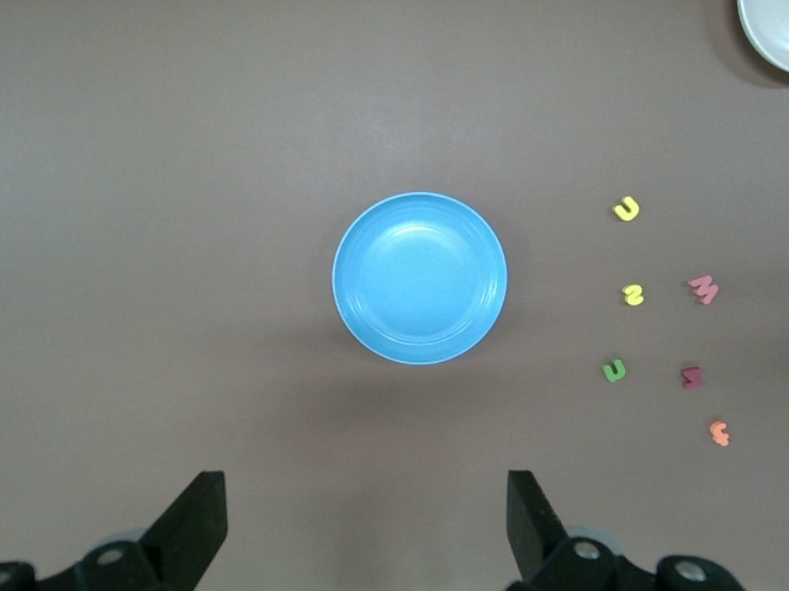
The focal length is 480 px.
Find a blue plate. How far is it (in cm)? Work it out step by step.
Pixel: (419, 280)
Edge pixels: (332, 278), (507, 278)
Apparent size = 507 - 332 = 175 px
Real size ≈ 19.9 cm
Distance = focal length × real size / apparent size = 480 × 19.9 / 175 = 54.6 cm
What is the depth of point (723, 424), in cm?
59.9
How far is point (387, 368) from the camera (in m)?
0.585
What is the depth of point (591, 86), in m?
0.534
